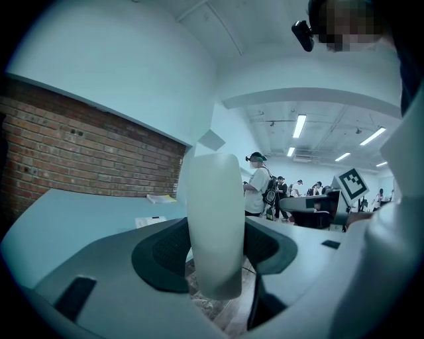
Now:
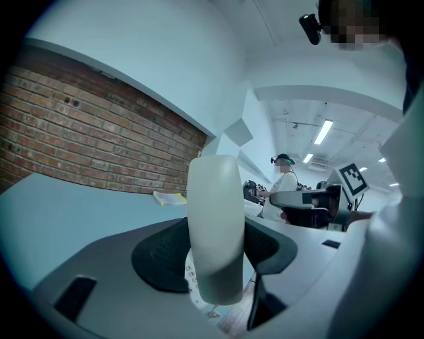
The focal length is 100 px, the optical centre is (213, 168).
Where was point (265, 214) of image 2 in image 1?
[246, 206]
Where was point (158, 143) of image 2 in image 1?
[146, 157]
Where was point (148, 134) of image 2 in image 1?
[138, 151]
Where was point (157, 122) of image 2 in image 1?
[144, 141]
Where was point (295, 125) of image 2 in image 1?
[271, 123]
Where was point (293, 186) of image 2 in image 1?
[265, 179]
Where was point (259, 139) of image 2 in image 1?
[234, 142]
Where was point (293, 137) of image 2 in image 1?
[274, 134]
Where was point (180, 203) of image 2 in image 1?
[168, 201]
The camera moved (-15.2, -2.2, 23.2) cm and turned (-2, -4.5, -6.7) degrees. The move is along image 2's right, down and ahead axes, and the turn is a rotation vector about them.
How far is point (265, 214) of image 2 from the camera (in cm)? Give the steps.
Match in image 1: (246, 206)
Lens distortion: too large to triangulate
Depth by eye ≈ 109.3 cm
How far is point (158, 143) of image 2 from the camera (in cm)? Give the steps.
Match in image 1: (146, 157)
Lens distortion: too large to triangulate
Depth by eye ≈ 68.3 cm
